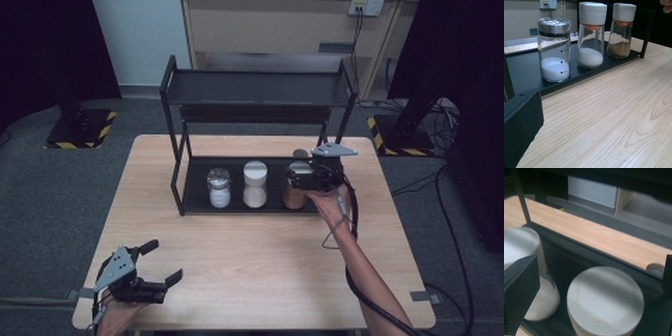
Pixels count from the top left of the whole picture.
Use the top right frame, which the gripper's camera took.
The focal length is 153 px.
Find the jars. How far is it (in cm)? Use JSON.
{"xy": [591, 34], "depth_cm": 34.7}
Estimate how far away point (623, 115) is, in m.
0.25
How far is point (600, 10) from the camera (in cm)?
32.4
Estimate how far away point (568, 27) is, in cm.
27.0
